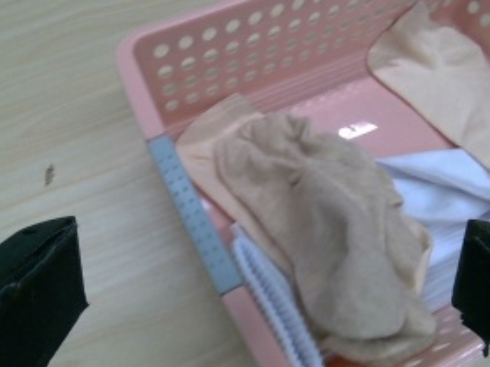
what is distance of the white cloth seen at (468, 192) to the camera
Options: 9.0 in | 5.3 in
9.0 in
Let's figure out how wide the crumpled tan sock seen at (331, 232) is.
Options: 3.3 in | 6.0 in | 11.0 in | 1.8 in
3.3 in
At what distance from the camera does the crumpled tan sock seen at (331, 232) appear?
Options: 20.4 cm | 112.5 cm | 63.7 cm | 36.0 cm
20.4 cm
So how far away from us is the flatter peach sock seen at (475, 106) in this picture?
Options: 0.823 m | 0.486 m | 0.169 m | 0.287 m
0.287 m
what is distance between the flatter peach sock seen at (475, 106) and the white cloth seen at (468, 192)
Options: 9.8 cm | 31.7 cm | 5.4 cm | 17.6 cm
9.8 cm
